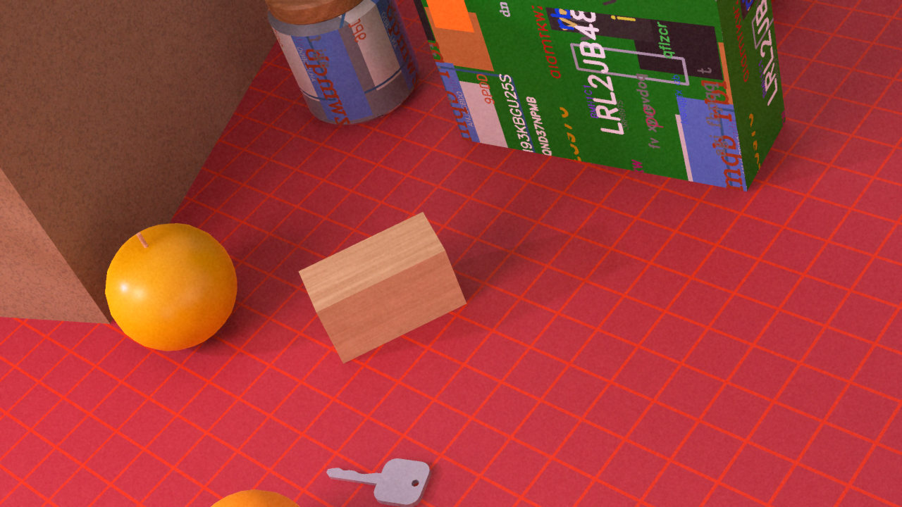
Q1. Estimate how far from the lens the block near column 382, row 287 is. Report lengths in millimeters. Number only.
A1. 696

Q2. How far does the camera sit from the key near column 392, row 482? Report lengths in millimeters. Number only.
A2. 650

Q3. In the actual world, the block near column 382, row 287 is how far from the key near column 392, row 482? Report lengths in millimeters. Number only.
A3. 107

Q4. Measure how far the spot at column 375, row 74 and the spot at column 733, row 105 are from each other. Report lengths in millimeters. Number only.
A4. 255

